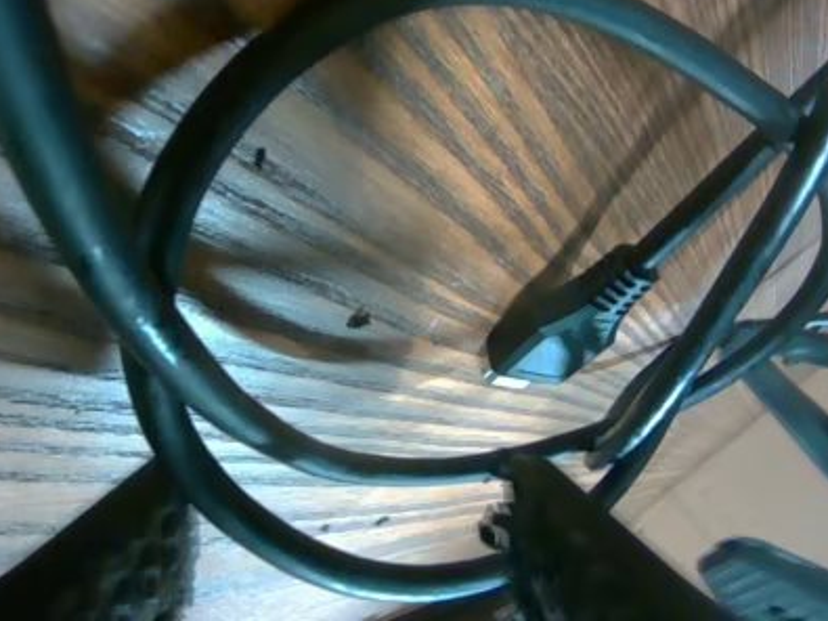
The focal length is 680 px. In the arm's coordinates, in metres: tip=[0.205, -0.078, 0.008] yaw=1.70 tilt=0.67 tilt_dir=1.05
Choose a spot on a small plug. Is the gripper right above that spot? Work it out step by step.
Small plug: pixel (552, 336)
Where the gripper would land: (269, 347)
Error right in the image ≈ 0.061 m
Error up in the image ≈ -0.032 m
Image right, in the arm's axes = (cos(yaw), sin(yaw)) = (cos(1.70), sin(1.70)) = (-0.129, 0.992)
Image up, in the arm's axes = (-sin(yaw), cos(yaw)) = (-0.992, -0.129)
Move = error right × image right + error up × image up = 0.061 × (-0.129, 0.992) + (-0.032) × (-0.992, -0.129) = (0.024, 0.065) m
Target = tip + move = (0.205, -0.078) + (0.024, 0.065) = (0.229, -0.013) m
Distance to move = √(0.024² + 0.065²) = 0.069 m
Lined up (within 0.02 m)? 0.069 ≥ 0.02, so no
